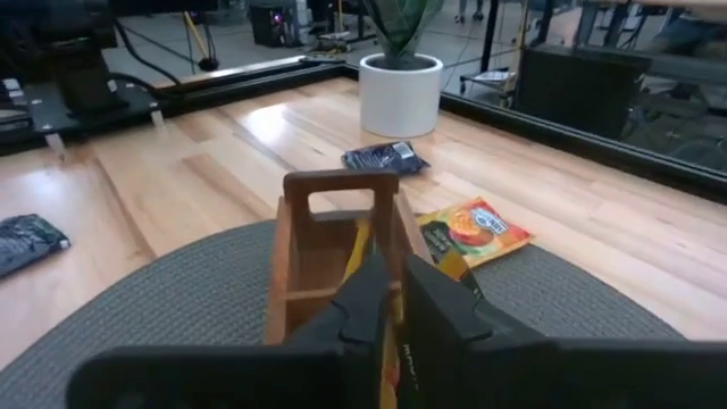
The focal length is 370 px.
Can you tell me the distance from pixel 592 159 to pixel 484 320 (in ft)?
1.27

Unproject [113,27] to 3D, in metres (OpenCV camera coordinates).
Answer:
(-0.279, -0.202, 0.411)

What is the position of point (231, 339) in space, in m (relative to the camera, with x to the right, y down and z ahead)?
(-0.071, 0.072, 0.200)

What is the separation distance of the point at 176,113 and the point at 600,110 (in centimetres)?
212.8

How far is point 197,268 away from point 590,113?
7.333ft

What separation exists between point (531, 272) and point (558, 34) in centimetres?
332.0

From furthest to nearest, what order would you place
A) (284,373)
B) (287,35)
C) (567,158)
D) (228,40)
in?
(228,40) > (287,35) > (567,158) > (284,373)

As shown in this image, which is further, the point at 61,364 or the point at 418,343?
the point at 61,364

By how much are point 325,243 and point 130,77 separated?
16.69 inches

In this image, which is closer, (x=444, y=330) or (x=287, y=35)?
(x=444, y=330)

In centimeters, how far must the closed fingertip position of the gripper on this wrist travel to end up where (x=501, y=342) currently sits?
5.2

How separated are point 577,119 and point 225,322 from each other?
227.0 centimetres

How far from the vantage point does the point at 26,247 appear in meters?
0.25

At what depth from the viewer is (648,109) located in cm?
241.3

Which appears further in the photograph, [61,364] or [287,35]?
[287,35]

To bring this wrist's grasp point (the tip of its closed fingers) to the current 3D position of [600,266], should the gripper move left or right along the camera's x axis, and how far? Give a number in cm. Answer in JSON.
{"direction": "right", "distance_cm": 15.3}

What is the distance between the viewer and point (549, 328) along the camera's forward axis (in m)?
0.20

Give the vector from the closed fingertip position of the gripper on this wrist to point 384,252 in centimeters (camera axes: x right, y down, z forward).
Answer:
(0.5, 1.2, 13.3)

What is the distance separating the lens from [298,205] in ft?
0.73

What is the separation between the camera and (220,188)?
0.34 meters

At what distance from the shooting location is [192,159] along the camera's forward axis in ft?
1.25

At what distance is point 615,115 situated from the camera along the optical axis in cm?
189.5

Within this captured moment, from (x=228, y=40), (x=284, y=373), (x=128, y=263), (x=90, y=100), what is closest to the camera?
(x=284, y=373)

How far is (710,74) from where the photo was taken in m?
1.97

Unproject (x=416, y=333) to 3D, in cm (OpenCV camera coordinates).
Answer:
(1.4, 3.2, 9.3)

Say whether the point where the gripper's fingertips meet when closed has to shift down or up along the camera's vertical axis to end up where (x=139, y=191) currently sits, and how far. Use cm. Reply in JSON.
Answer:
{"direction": "up", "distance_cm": 3.2}

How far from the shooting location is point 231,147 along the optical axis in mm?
406
